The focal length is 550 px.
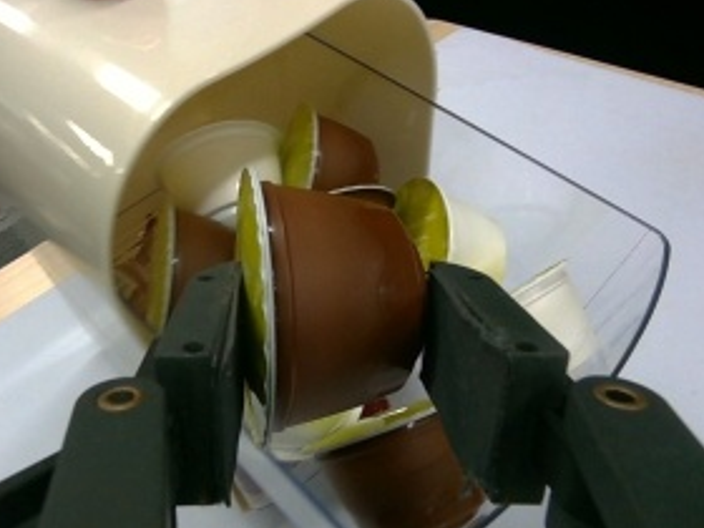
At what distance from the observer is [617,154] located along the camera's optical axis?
0.43m

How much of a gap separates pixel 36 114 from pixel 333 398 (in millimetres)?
110

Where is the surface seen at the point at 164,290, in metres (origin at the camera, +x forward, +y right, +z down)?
(0.156, -0.055, 0.008)

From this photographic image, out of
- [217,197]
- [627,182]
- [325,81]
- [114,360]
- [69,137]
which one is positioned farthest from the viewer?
[627,182]

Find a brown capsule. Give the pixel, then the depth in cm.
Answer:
[343,297], 9.0 cm

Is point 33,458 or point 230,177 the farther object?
point 33,458

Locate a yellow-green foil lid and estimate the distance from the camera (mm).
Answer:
(252, 292), 91 mm

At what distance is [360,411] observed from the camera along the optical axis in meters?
0.13

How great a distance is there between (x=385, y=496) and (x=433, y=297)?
63 millimetres

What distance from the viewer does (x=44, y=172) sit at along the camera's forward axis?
134mm

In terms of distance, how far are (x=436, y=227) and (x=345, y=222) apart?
81mm

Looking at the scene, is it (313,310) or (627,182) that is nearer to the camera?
(313,310)

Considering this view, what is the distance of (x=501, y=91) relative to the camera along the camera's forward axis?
496mm

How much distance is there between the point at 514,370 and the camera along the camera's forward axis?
0.07 m

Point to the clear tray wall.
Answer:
(589, 240)

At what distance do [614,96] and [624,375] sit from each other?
0.28 m

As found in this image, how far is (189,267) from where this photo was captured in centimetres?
15.6

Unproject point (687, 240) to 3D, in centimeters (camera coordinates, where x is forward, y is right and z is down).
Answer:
(36.4, 20.8, -1.5)

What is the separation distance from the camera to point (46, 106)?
133 millimetres

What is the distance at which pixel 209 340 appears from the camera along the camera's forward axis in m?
0.07
